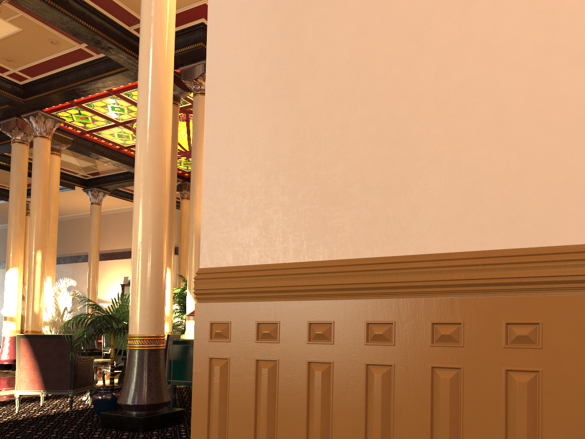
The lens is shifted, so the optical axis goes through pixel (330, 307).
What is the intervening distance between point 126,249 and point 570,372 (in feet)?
73.4

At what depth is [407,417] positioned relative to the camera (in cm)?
227

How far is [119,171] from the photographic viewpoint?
1656cm

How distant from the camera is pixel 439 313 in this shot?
2.23m

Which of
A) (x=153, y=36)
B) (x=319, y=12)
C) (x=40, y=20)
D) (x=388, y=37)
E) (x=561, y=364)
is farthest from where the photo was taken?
(x=40, y=20)

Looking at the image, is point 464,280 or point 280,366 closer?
point 464,280

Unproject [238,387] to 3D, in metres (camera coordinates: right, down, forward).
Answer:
(-0.50, 0.43, 2.70)

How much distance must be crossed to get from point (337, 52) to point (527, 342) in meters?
1.72

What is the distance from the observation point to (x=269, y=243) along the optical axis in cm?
268

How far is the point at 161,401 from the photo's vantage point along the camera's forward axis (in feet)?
16.3

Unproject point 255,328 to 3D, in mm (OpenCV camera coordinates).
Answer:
(-406, 109, 2666)

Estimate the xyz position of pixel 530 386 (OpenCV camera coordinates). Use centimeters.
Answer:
(82, 32, 204)

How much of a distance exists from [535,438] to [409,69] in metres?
1.77

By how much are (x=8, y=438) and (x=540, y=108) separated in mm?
4841

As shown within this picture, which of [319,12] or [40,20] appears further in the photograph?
[40,20]

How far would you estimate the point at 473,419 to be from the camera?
7.04ft

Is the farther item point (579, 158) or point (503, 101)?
point (503, 101)

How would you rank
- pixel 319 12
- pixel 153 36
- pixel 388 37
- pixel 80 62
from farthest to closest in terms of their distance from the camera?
pixel 80 62 > pixel 153 36 > pixel 319 12 > pixel 388 37

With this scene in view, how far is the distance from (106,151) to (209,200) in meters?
13.4

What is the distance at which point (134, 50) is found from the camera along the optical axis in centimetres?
899

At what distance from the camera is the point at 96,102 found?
1148cm

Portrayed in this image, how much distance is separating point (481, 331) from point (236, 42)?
7.02 feet

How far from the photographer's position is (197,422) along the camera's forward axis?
2816 mm
